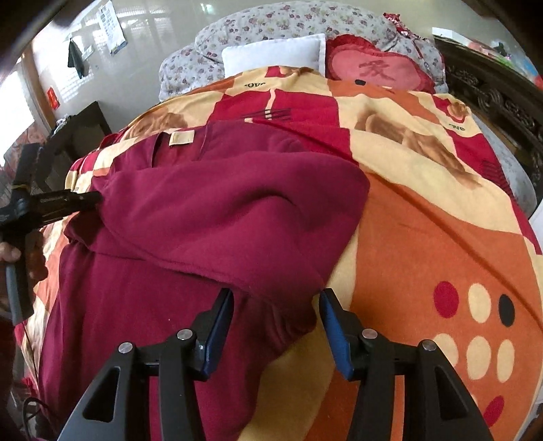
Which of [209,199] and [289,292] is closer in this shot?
[289,292]

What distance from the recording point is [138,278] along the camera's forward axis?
0.172 m

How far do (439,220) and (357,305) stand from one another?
12.1cm

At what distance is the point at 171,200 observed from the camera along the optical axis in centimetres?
16.4

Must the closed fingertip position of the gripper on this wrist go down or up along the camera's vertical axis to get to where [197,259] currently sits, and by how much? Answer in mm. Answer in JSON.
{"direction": "up", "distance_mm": 24}

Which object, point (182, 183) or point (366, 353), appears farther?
point (182, 183)

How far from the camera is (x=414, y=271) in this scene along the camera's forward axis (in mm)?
149

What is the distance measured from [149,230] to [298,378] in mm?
166

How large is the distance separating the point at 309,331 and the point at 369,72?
773mm

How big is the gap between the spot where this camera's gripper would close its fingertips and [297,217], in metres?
0.055

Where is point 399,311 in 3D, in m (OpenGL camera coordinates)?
(0.099, -0.055, -0.135)

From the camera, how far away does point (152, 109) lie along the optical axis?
0.379 meters

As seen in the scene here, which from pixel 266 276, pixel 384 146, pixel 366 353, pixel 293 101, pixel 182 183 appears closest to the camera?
pixel 366 353

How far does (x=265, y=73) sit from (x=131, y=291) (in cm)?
54.6

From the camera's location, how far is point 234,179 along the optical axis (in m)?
0.143

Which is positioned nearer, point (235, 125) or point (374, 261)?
point (374, 261)

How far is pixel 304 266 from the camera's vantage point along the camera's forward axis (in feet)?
0.415

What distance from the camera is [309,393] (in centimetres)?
11.5

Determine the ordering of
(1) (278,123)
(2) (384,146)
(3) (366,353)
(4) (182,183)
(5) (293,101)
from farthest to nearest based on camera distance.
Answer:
1. (5) (293,101)
2. (1) (278,123)
3. (2) (384,146)
4. (4) (182,183)
5. (3) (366,353)

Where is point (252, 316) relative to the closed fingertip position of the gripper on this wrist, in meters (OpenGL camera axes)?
(-0.015, -0.014, -0.004)

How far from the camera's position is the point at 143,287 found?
166 mm

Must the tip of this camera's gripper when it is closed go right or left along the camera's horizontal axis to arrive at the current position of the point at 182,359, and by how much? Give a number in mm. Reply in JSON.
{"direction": "left", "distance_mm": 33}

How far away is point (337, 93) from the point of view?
1.143 feet

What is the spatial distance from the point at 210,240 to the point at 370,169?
0.166 metres

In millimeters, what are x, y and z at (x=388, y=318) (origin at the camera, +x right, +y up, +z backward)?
(88, -59, -135)

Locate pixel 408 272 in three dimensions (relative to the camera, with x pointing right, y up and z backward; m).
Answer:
(0.114, -0.027, -0.149)

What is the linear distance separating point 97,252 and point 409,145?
1.543 feet
